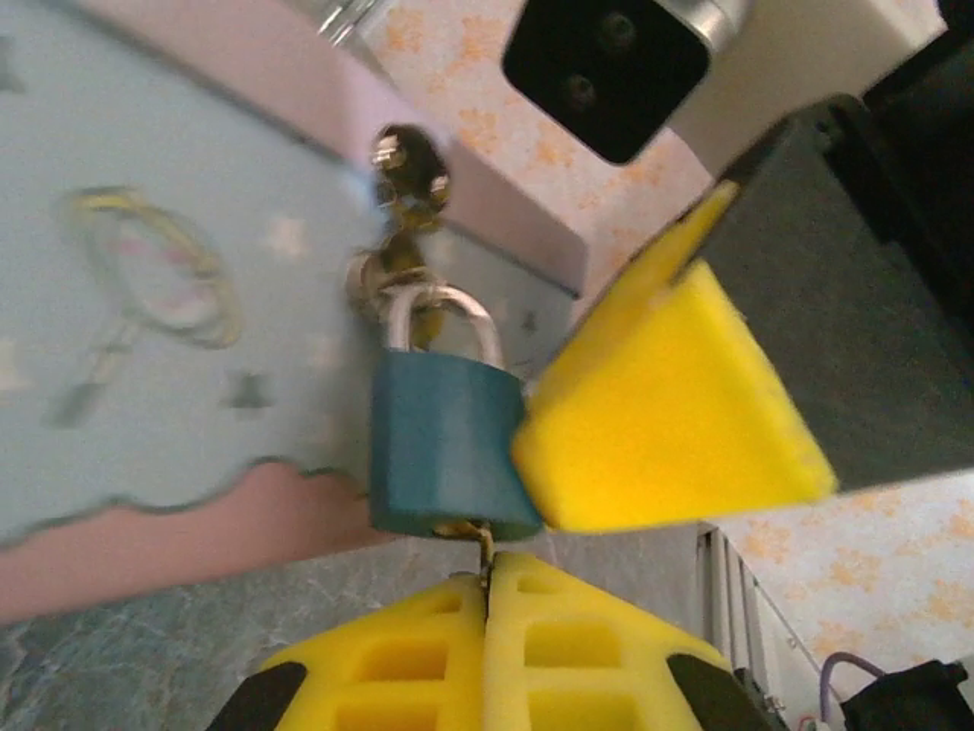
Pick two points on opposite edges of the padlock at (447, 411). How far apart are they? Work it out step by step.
Real size ≈ 2.1 cm
Edge pixels: (373, 410), (524, 413)
Size in the image = sqrt((524 - 373)^2 + (413 - 410)^2) = 151 px
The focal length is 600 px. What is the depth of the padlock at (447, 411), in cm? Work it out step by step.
Depth = focal length * real size / size in the image = 600 * 2.1 / 151 = 8.3 cm
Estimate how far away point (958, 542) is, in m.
0.609
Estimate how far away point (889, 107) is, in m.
0.105
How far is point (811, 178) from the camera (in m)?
0.087
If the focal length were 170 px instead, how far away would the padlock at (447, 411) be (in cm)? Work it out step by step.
Depth = focal length * real size / size in the image = 170 * 2.1 / 151 = 2.4 cm
